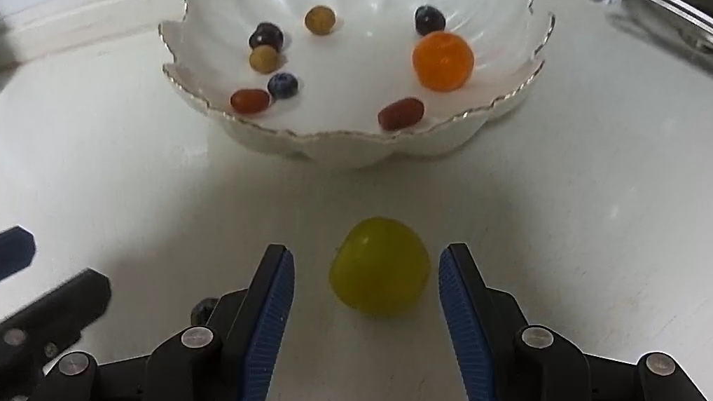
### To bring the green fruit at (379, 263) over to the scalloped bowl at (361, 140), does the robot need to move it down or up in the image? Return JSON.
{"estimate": "up"}

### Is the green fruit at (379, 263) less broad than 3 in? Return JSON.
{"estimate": true}

